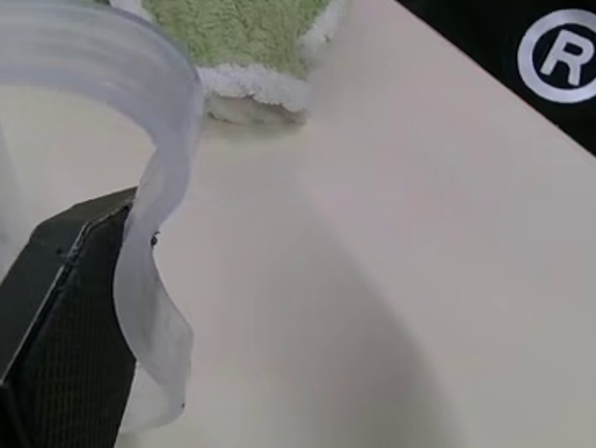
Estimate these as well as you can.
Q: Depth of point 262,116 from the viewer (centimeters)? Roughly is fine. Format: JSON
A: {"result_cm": 20}
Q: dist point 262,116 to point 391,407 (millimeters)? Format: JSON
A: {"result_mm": 100}
